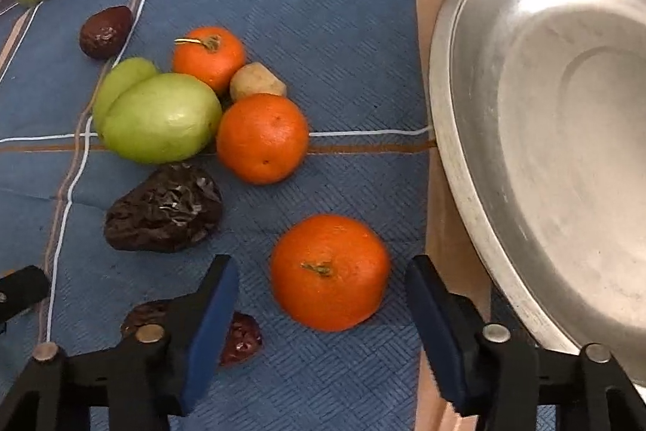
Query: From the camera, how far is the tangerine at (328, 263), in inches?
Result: 4.1 inches
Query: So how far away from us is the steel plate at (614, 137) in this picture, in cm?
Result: 12.4 centimeters
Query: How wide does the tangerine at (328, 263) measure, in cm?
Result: 3.6 centimeters
